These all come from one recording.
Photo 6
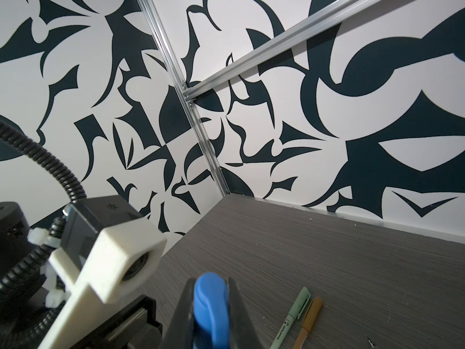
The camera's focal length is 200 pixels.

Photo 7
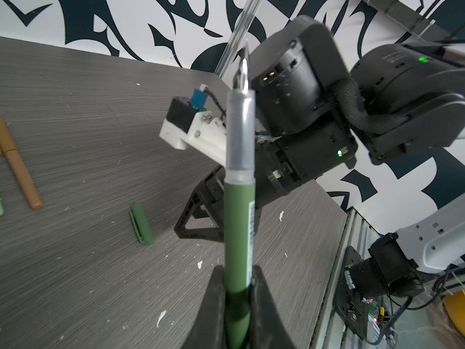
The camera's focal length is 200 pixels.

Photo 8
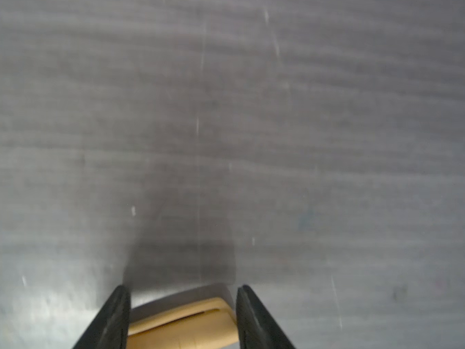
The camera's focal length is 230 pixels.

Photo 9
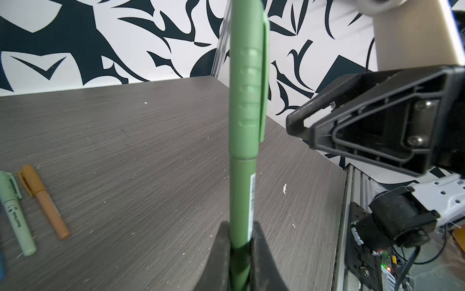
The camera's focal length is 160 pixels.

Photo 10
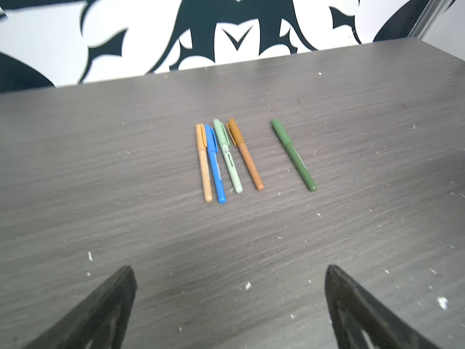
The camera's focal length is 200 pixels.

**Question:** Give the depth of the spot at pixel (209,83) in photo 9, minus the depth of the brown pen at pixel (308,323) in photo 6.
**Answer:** 401 mm

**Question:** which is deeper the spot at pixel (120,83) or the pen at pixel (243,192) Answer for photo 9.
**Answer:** the spot at pixel (120,83)

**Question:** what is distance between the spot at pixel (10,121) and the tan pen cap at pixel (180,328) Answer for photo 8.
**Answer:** around 101 mm

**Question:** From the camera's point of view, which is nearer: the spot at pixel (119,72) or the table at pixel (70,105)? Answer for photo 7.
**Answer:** the table at pixel (70,105)

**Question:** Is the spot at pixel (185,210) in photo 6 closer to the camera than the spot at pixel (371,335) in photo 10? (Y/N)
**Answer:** N

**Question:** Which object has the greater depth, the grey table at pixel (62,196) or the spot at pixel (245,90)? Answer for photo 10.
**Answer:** the spot at pixel (245,90)

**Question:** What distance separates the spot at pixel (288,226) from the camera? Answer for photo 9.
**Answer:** around 353 mm

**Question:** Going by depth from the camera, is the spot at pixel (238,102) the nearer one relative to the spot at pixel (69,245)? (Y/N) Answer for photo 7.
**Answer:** Y

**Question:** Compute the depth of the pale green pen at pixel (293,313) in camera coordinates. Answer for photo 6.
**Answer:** around 358 mm

